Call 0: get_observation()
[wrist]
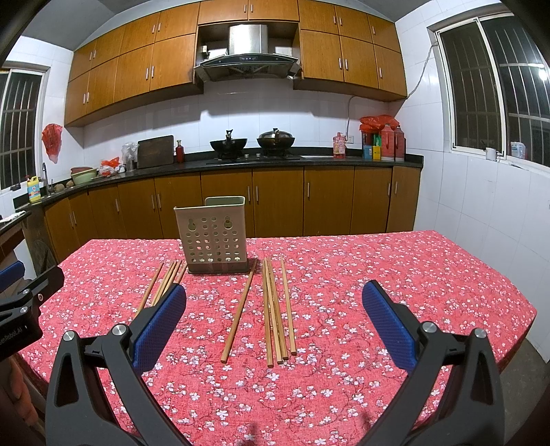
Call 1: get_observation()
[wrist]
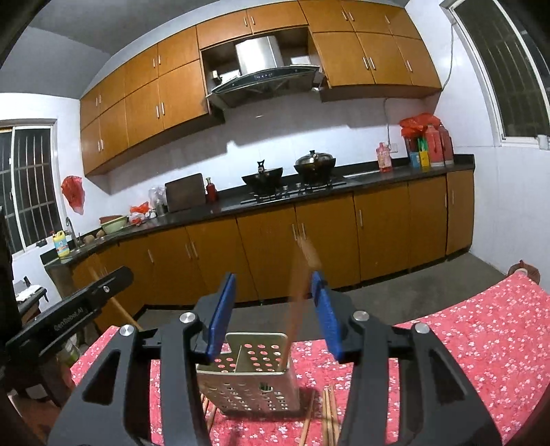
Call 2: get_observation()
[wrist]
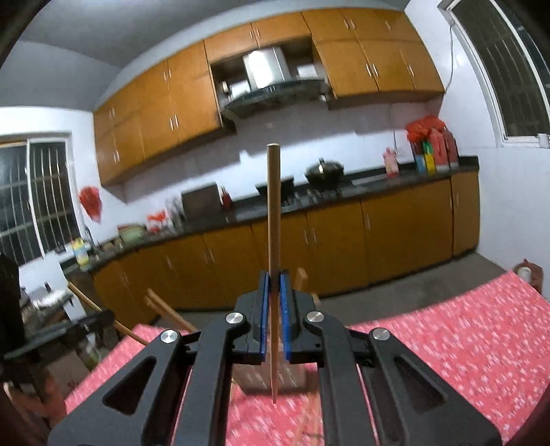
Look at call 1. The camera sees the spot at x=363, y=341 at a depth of 66mm.
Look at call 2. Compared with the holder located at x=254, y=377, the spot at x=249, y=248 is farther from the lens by 1190mm.
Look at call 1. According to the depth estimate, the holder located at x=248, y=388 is 185mm from the camera.
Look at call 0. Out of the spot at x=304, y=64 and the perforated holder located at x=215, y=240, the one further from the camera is the spot at x=304, y=64.
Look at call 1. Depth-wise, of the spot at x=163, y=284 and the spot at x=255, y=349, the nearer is the spot at x=255, y=349.
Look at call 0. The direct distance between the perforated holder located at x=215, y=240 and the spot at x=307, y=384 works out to 294mm.
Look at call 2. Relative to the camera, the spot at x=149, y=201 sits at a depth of 2140mm.
